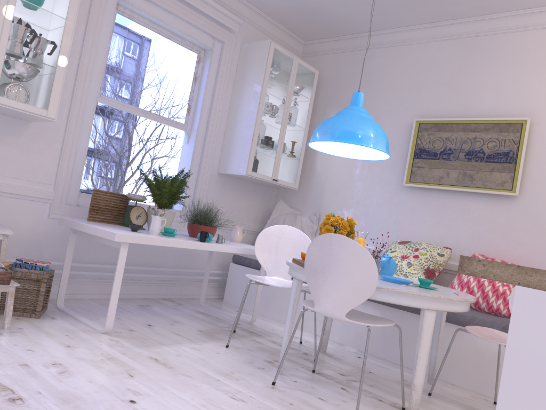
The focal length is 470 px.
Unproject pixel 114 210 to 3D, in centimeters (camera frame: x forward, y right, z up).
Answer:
(354, -118, -4)

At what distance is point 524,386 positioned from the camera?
1026 mm

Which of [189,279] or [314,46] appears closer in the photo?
[189,279]

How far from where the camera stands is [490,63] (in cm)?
406

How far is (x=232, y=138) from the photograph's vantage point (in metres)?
4.61

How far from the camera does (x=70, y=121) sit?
11.5 ft

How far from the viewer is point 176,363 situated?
2.56m

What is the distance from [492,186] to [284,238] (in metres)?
1.77

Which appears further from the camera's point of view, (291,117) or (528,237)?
(291,117)

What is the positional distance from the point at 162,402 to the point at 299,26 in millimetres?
4097

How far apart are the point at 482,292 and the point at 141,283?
276 centimetres

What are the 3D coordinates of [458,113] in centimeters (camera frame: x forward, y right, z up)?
(417, 164, 80)

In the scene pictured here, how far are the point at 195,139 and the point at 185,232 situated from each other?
2.91 feet

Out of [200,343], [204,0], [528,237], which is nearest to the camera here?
[200,343]

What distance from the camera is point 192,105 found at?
4517 mm

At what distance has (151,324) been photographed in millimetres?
3273

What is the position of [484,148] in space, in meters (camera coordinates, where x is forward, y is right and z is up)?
(3.92, 1.76, 0.47)

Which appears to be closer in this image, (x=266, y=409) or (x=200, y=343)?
(x=266, y=409)

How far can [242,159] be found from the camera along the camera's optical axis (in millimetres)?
4475

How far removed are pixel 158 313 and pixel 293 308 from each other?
1.40 meters

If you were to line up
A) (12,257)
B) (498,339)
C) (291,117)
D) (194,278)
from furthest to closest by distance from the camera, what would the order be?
(291,117) → (194,278) → (12,257) → (498,339)

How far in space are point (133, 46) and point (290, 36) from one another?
1904 millimetres

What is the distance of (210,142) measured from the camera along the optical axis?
4.56m
